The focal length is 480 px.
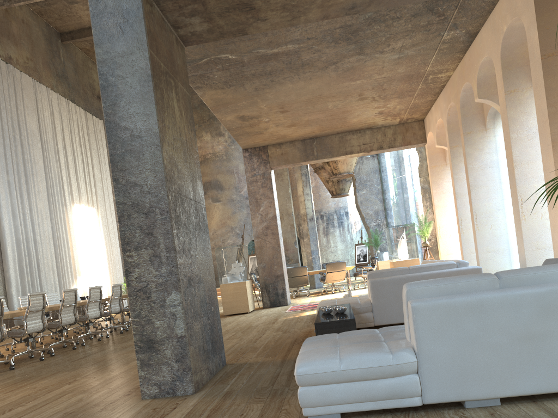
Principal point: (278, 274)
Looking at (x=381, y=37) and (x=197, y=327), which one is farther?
(x=381, y=37)

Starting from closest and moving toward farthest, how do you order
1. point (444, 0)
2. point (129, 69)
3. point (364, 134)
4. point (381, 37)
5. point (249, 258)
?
point (129, 69)
point (444, 0)
point (381, 37)
point (364, 134)
point (249, 258)

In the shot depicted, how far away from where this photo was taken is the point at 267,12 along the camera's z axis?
4410 millimetres

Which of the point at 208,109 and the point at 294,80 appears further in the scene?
the point at 208,109

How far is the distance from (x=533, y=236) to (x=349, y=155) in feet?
18.9

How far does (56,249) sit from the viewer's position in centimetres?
1693

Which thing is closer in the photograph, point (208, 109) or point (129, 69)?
point (129, 69)

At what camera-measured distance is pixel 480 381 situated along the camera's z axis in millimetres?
2612

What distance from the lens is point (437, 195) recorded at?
434 inches

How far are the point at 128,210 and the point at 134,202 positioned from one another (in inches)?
3.2

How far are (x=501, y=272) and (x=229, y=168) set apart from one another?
2358 centimetres

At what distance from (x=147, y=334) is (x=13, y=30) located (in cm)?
1735

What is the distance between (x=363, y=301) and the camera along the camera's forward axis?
599 centimetres

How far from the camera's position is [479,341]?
261cm

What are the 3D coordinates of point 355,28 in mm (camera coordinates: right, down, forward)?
(988, -3168, 6182)

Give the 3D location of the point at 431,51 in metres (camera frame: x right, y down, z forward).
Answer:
(2.31, -3.35, 7.23)

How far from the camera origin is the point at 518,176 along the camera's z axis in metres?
6.16

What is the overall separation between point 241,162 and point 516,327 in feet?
79.0

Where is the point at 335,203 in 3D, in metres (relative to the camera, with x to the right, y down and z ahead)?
(2.93, -3.62, 24.61)

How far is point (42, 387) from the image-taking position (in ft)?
16.1

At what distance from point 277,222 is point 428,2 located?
20.7 feet

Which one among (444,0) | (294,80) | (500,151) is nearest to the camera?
(444,0)

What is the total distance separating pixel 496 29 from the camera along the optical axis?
242 inches
